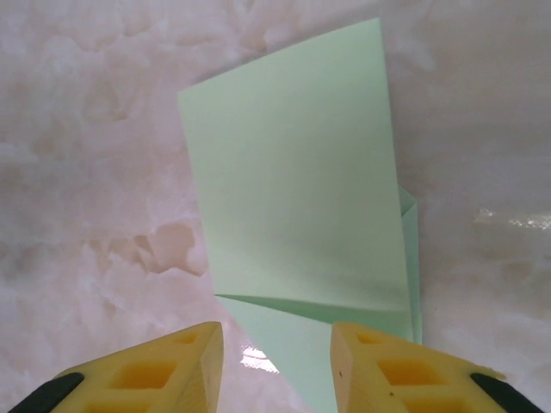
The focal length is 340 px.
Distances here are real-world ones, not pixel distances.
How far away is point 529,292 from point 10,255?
0.291 metres

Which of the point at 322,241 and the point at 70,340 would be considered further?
the point at 70,340

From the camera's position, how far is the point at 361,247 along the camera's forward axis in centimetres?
13.4

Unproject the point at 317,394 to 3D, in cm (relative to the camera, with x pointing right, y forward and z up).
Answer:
(1.8, 14.7, -8.1)

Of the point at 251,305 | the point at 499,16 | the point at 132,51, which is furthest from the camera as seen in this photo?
the point at 132,51

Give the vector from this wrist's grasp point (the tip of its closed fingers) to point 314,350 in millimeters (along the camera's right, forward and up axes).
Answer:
(16, 53, -25)

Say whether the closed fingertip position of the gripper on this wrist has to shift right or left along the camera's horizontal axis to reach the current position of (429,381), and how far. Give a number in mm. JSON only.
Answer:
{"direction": "right", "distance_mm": 30}

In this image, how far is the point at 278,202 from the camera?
0.148 m

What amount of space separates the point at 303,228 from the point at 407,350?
7.7 cm

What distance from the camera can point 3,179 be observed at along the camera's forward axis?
22.7 centimetres

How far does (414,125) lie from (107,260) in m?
0.173

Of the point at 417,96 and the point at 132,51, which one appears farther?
the point at 132,51

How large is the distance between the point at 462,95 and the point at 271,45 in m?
0.080

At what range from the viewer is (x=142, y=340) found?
0.608ft

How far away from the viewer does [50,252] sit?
21.2 centimetres

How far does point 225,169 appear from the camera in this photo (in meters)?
0.159

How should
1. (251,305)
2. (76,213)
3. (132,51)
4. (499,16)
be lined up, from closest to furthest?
(499,16) < (251,305) < (132,51) < (76,213)

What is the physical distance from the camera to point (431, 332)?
0.128 m

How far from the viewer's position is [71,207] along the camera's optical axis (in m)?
0.202

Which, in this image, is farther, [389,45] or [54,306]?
[54,306]

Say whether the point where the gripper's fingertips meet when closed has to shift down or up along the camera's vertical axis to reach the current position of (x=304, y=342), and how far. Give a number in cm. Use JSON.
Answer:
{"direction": "down", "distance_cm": 2.2}

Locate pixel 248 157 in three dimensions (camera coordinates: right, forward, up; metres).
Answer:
(-0.012, 0.153, 0.024)

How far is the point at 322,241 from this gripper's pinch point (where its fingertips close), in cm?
5.6

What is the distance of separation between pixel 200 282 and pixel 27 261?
0.452 feet

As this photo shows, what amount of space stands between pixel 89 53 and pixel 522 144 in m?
0.215

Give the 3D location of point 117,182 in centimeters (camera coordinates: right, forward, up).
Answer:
(-8.8, 18.7, 1.5)

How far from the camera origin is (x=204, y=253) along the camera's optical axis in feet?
0.545
